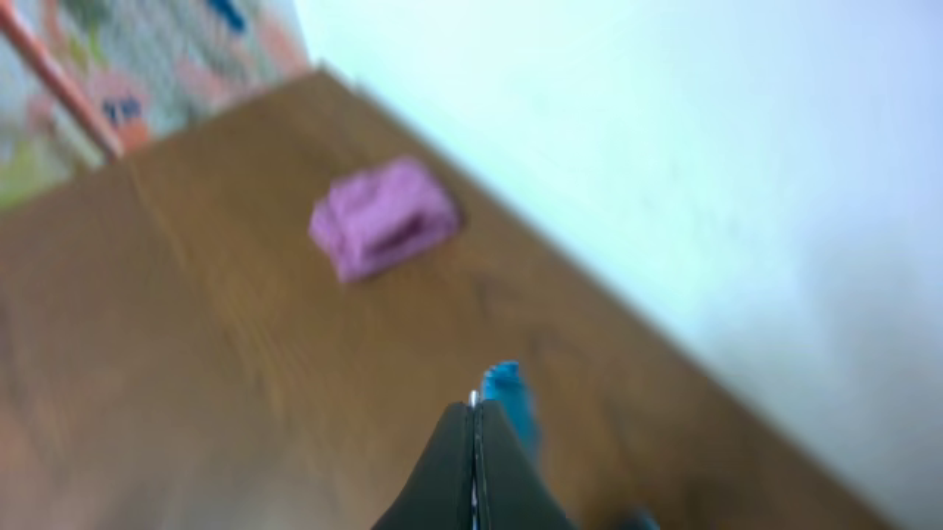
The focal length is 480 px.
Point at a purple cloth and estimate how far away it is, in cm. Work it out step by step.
Location: (385, 215)
Edges: (320, 246), (439, 187)
Size in pixels = √((439 - 320)² + (246 - 187)²) = 133 px
True size ≈ 15.9 cm
Depth = focal length · true size / size in pixels = 480 · 15.9 / 133 = 57.4 cm
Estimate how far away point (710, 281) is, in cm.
44.0
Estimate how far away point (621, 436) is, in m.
0.45
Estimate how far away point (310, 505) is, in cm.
42.3
